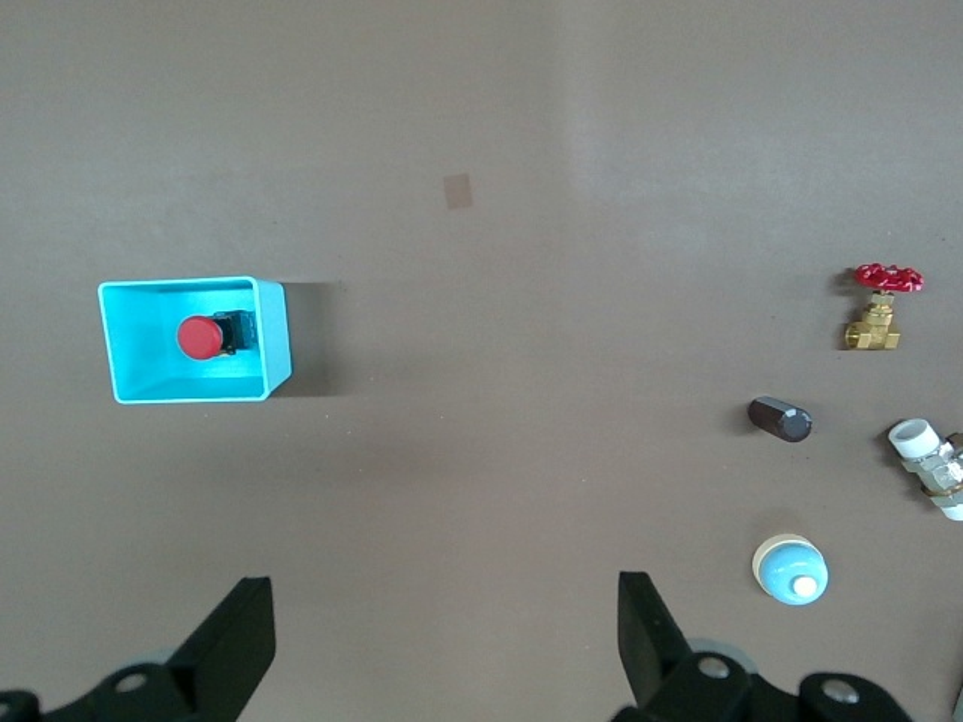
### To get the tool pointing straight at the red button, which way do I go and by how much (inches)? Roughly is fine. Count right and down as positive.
[-9, -2]

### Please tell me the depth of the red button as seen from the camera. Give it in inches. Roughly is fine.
19

